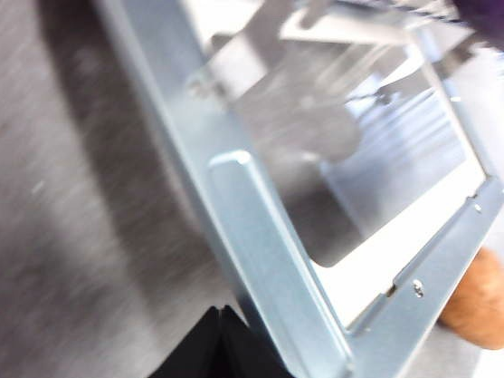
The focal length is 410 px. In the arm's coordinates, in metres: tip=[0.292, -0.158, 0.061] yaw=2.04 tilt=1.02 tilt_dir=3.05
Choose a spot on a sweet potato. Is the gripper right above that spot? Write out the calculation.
Sweet potato: at (481, 305)
Going straight down, the gripper lands at: (224, 317)
Error right in the image: about 0.238 m
Error up in the image: about 0.041 m
Image right, in the arm's axes = (cos(yaw), sin(yaw)) = (cos(2.04), sin(2.04)) = (-0.452, 0.892)
Image up, in the arm's axes = (-sin(yaw), cos(yaw)) = (-0.892, -0.452)
Move = error right * image right + error up * image up = 0.238 * (-0.452, 0.892) + 0.041 * (-0.892, -0.452) = (-0.144, 0.194) m
Goal = tip + move = (0.292, -0.158) + (-0.144, 0.194) = (0.148, 0.036) m
Distance to move = sqrt((-0.144)^2 + 0.194^2) = 0.242 m
Lined up (within 0.02 m)? 0.242 >= 0.02, so no
